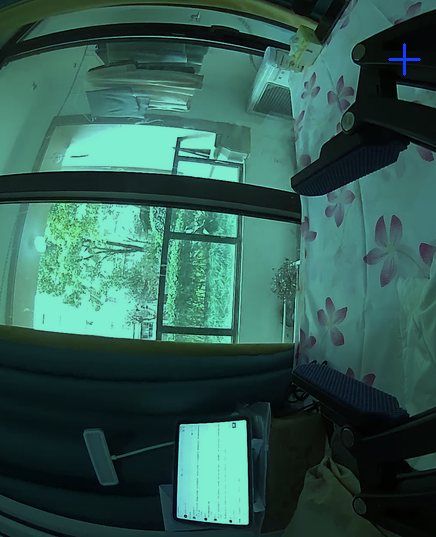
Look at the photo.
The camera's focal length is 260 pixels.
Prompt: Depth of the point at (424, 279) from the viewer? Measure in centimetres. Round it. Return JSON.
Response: {"result_cm": 26}

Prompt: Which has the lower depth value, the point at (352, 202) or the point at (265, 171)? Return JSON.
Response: {"result": "point at (352, 202)"}

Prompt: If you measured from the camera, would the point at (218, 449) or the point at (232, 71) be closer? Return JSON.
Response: {"result": "point at (218, 449)"}

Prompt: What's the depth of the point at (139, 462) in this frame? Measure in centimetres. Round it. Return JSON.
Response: {"result_cm": 44}

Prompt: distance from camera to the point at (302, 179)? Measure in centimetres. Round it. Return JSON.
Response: {"result_cm": 10}

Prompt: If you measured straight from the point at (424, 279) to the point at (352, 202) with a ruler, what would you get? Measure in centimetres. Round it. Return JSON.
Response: {"result_cm": 22}

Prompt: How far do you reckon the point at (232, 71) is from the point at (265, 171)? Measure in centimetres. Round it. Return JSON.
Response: {"result_cm": 107}

